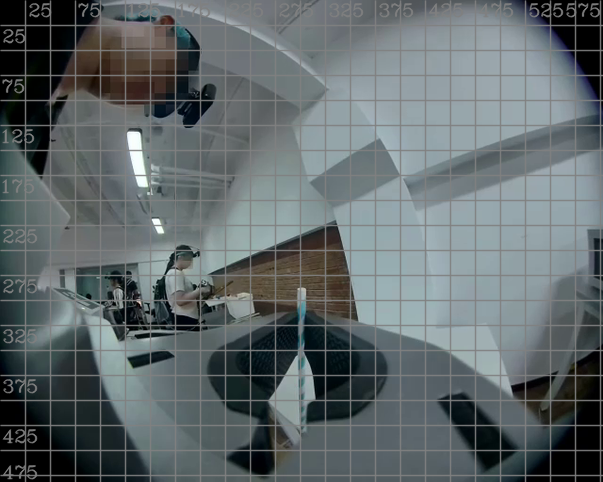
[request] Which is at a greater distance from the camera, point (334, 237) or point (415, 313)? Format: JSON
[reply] {"result": "point (334, 237)"}
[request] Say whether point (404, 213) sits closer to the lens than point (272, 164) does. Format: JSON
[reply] {"result": true}
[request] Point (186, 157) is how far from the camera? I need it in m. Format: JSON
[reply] {"result_m": 1.81}
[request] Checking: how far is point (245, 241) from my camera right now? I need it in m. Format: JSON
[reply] {"result_m": 1.82}
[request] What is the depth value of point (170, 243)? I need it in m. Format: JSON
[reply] {"result_m": 3.83}
